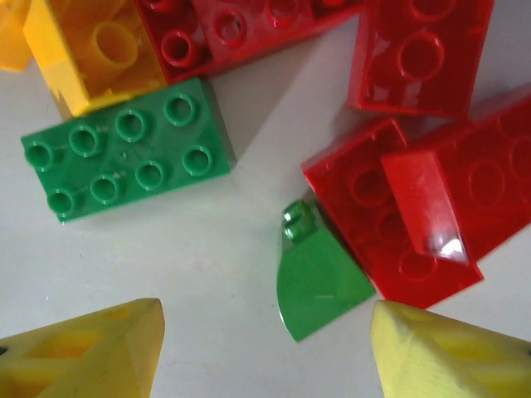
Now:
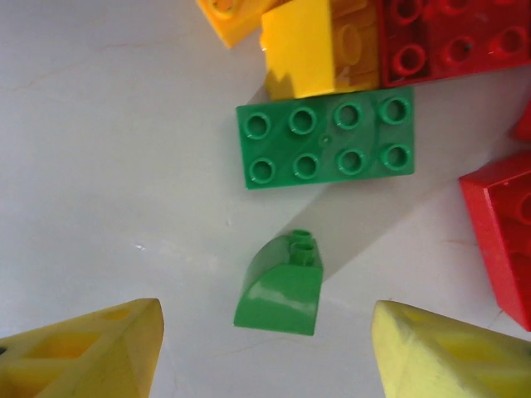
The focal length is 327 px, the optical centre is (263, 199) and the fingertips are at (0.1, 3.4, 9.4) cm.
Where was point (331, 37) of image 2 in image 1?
[66, 47]
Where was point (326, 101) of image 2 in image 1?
[106, 114]
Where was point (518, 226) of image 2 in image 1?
[359, 210]
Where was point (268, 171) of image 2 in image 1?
[69, 202]
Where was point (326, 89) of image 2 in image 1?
[84, 104]
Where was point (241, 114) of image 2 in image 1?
[25, 145]
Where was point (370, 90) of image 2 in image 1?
[154, 91]
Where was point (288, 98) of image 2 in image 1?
[71, 117]
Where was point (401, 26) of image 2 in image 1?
[159, 13]
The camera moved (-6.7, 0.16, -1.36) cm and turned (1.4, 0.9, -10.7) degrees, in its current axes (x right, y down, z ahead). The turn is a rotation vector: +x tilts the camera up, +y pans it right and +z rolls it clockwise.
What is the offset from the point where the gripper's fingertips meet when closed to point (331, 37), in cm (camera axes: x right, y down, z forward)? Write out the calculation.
Same point in image 1: (66, 47)
Lens distortion: small
Corrected for the turn = (66, 47) rotated by (-1.4, -0.9, 10.7) degrees = (92, 21)
Shift in x = 92 − 331 = -239 px
Pixels from centre = 92 − 263 = -171 px
Depth = (focal length × move right − pixels from centre × move ahead) ÷ shift = (327 × (-6.7) − (-171) × (-1.36)) ÷ (-239) = (-2190.9 − 232.56) ÷ (-239) = -2423.46 ÷ (-239) = 10.1 cm
Right of the camera = (x − centre x) × depth ÷ focal length = (331 − 263) × 10.1 ÷ 327 = 2.1 cm
Down from the camera = (y − centre y) × depth ÷ focal length = (37 − 199) × 10.1 ÷ 327 = -5.0 cm
From the fingertips = (right, down, depth) − fingertips = (2.1, -5.0, 10.1) − (0.1, 3.4, 9.4) = (2.0, -8.4, 0.7) cm
Between the fingers? no
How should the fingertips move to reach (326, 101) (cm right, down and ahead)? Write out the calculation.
Same point in image 1: (106, 114)
Lens distortion: small
Corrected for the turn = (106, 114) rotated by (-1.4, -0.9, 10.7) degrees = (119, 94)
Shift in x = 119 − 326 = -207 px
Pixels from centre = 119 − 263 = -144 px
Depth = (focal length × move right − pixels from centre × move ahead) ÷ shift = (327 × (-6.7) − (-144) × (-1.36)) ÷ (-207) = (-2190.9 − 195.84) ÷ (-207) = -2386.74 ÷ (-207) = 11.5 cm
Right of the camera = (x − centre x) × depth ÷ focal length = (326 − 263) × 11.5 ÷ 327 = 2.2 cm
Down from the camera = (y − centre y) × depth ÷ focal length = (101 − 199) × 11.5 ÷ 327 = -3.4 cm
From the fingertips = (right, down, depth) − fingertips = (2.2, -3.4, 11.5) − (0.1, 3.4, 9.4) = (2.1, -6.8, 2.1) cm
Between the fingers? no
